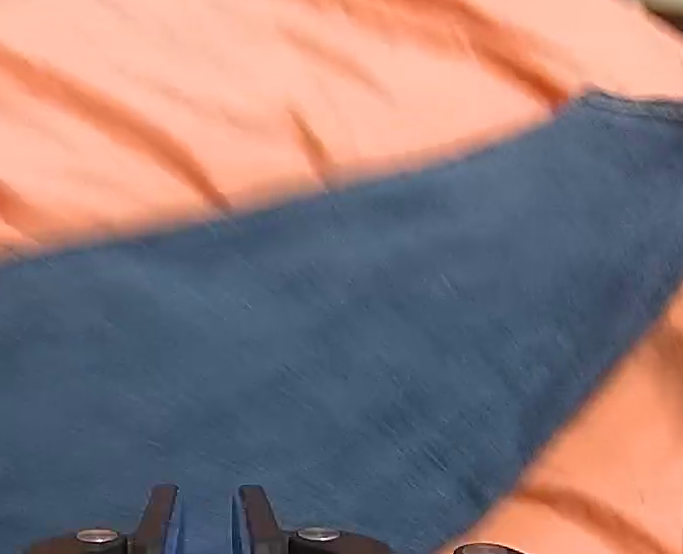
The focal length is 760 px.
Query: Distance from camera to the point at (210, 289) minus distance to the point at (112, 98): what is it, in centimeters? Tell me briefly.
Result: -11.3 cm.
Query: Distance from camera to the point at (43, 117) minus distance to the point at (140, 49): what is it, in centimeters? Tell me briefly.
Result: -9.5 cm.
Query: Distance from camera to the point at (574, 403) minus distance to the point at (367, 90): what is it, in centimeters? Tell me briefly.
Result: -20.4 cm.
